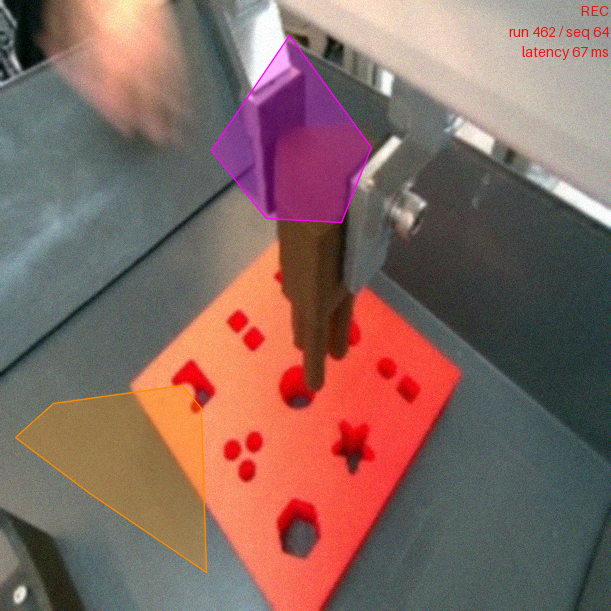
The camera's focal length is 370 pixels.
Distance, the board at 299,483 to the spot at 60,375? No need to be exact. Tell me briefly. Around 302mm.
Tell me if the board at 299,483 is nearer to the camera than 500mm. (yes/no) Yes
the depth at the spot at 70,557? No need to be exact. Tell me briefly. Roughly 338mm.
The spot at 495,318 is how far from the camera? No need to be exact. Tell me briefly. 390mm from the camera.
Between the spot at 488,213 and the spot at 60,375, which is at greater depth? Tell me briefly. It's the spot at 60,375.
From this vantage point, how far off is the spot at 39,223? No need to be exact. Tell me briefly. Close to 446mm.
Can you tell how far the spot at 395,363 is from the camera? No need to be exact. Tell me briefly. Maybe 366mm.
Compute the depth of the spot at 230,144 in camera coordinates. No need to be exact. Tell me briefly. 565mm.
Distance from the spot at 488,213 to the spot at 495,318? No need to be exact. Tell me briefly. I'd say 91mm.
